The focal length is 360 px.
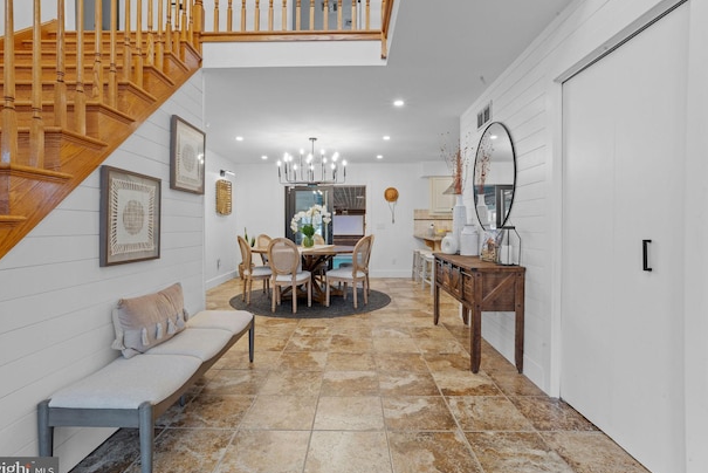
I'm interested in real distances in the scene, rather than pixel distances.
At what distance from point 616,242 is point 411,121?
10.2 ft

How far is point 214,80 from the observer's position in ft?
10.7

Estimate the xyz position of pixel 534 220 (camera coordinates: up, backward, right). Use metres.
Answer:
(0.11, -2.58, 1.29)

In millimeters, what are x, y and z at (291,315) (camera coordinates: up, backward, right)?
(-967, -4418, -762)

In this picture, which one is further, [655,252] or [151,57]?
[151,57]

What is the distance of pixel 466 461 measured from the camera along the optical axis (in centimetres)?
173

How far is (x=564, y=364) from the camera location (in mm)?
2311

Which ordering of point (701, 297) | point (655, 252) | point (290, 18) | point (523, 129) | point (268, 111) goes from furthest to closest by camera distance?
point (290, 18)
point (268, 111)
point (523, 129)
point (655, 252)
point (701, 297)

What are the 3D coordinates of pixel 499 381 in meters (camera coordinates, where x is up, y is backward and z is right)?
(-1.04, -2.61, 1.04)

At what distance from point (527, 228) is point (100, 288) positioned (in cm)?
275

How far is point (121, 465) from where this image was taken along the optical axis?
5.56 ft

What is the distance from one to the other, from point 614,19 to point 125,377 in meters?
2.86

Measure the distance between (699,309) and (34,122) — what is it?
2665 mm

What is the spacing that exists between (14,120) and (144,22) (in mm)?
3144

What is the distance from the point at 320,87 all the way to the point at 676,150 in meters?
2.75

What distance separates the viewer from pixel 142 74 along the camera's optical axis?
2.27 metres

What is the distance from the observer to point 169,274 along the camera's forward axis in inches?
101

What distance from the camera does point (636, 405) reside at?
1.73 meters

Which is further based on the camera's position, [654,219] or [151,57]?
[151,57]

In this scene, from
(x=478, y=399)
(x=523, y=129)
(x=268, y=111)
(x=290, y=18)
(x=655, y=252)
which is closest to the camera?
(x=655, y=252)

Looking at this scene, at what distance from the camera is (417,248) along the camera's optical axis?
7.62 m

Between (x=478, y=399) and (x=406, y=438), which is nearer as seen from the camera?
(x=406, y=438)

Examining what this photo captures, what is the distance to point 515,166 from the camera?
2869mm
